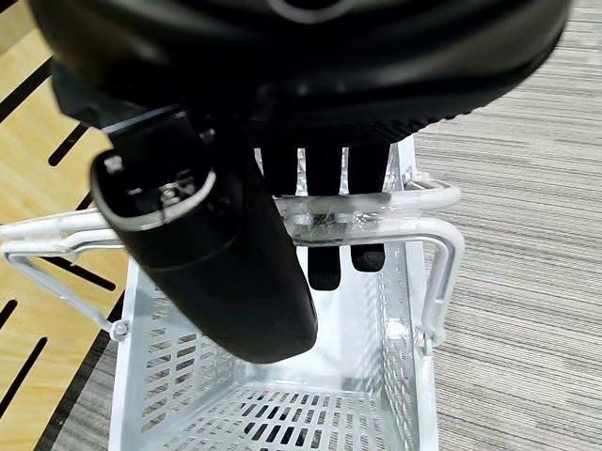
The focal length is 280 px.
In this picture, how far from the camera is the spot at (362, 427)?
29.1 centimeters

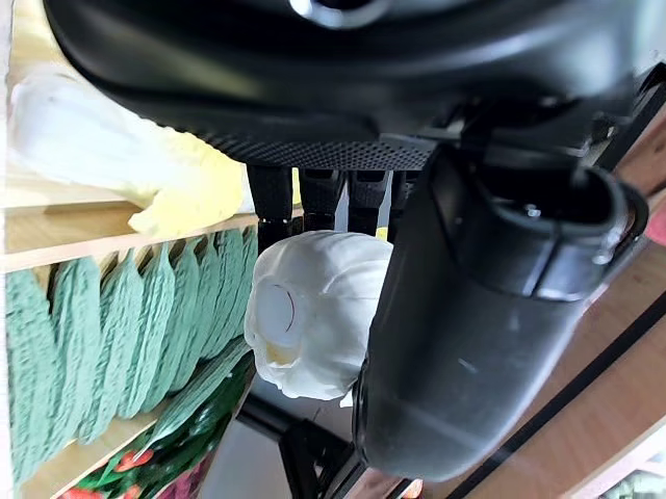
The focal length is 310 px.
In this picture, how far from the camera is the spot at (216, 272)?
45.0 centimeters

